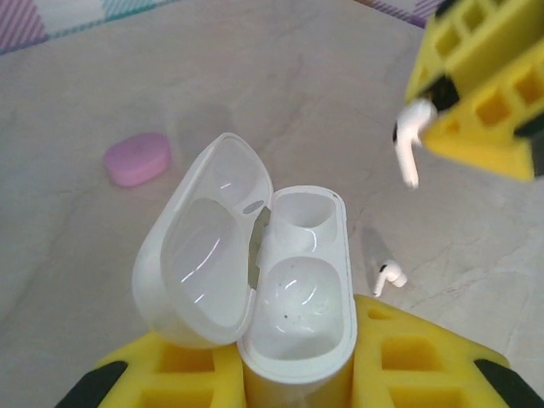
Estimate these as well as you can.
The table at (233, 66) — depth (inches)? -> Close to 19.9 inches.
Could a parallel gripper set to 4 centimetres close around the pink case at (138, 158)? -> No.
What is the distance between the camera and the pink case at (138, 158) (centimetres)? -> Maybe 33.6 centimetres.
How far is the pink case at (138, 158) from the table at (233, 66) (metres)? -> Looks like 0.219 metres.
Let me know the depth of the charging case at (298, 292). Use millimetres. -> It's about 76 millimetres away.
